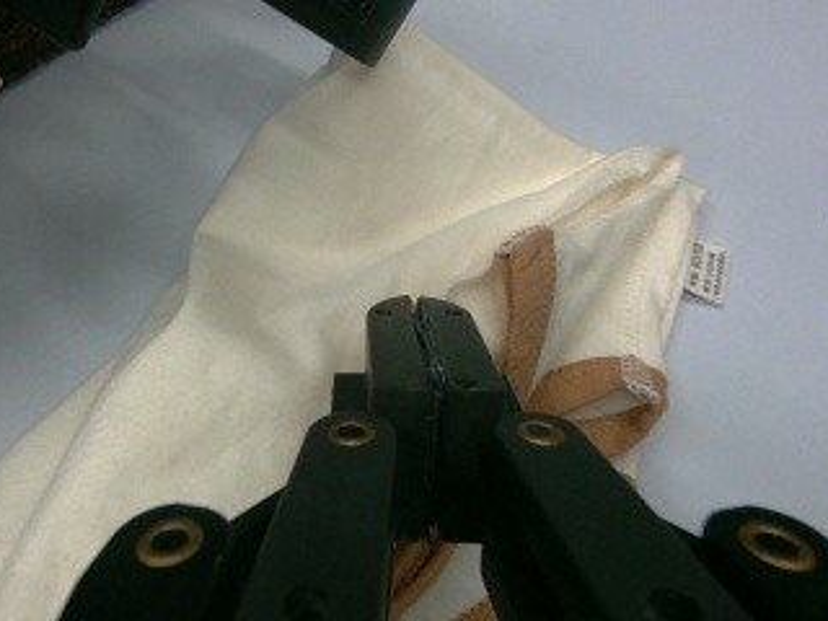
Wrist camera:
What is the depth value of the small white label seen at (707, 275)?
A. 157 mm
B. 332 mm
A
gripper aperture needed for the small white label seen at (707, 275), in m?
0.012 m
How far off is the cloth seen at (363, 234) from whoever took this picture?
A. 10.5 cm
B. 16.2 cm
B
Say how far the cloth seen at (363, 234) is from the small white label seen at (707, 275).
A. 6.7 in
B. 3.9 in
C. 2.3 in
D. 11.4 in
B
